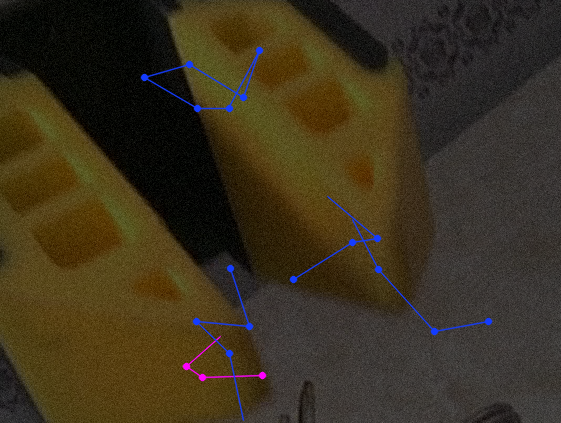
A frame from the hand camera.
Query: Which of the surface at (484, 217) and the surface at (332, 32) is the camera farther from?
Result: The surface at (484, 217).
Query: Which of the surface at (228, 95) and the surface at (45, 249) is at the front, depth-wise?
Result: The surface at (45, 249).
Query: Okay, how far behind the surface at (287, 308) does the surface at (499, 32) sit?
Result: Roughly 118 mm.
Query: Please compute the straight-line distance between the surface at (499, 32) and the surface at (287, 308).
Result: Roughly 372 mm.
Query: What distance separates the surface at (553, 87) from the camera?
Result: Roughly 797 mm.
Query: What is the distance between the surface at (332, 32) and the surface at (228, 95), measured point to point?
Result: Roughly 21 mm.
